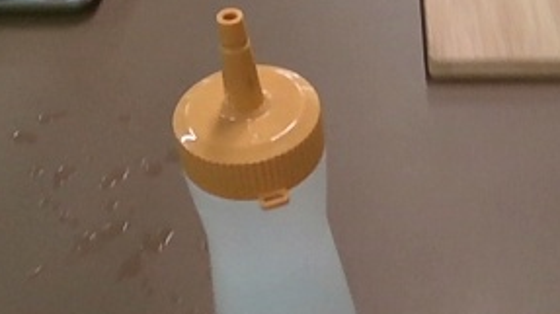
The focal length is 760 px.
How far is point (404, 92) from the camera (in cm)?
51.8
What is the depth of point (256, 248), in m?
0.29
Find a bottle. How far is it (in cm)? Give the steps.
Position in the image: (272, 240)
Opposite edges: (201, 220), (327, 194)
Size in pixels = sqrt((327 - 201)^2 + (220 - 194)^2) = 129 px
True size ≈ 4.9 cm
Distance = focal length * true size / size in pixels = 760 * 4.9 / 129 = 28.9 cm
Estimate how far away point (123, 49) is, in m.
0.56
